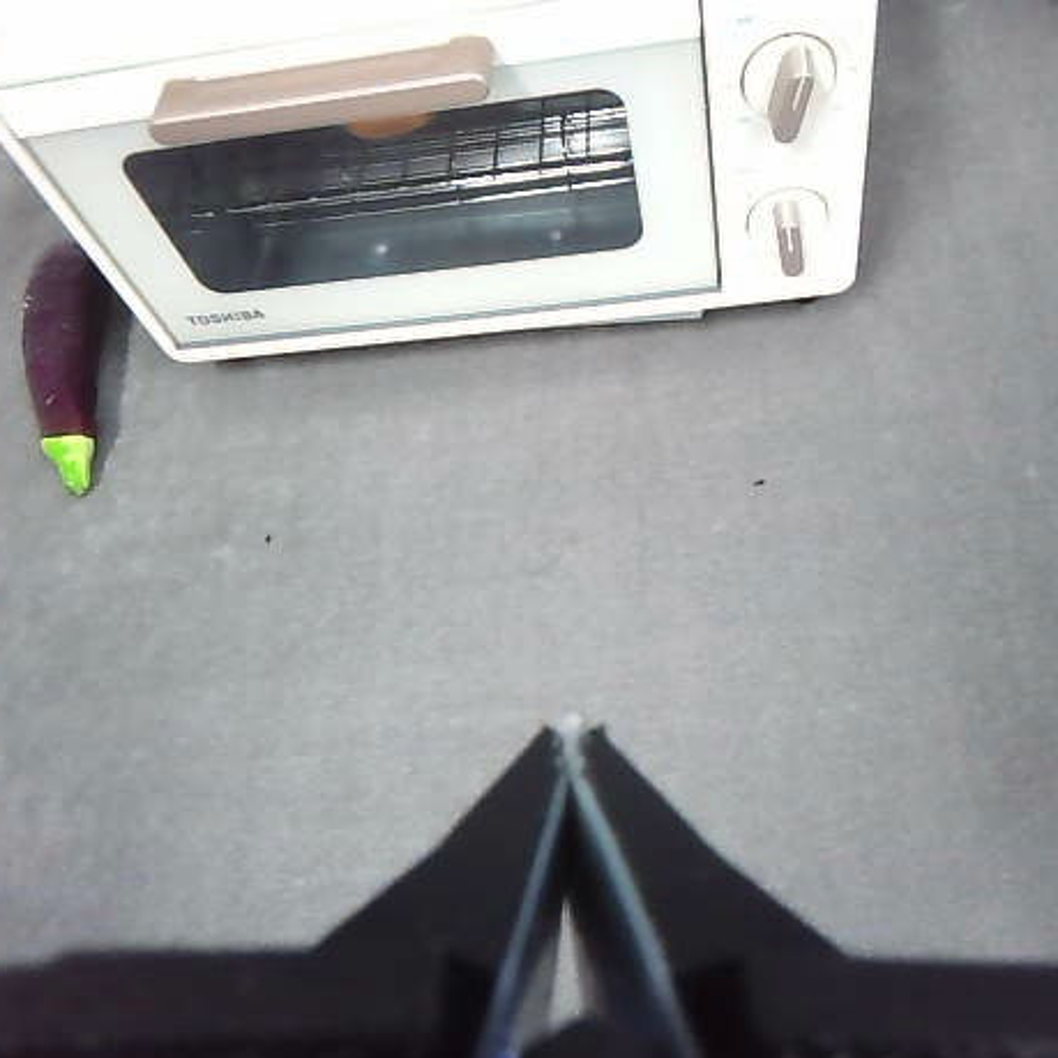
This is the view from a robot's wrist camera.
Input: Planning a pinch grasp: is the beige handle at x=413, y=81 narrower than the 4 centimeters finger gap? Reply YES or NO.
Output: YES.
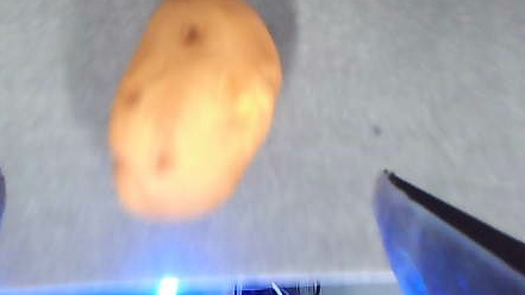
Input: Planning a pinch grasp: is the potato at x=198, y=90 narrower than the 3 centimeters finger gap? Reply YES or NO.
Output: NO.
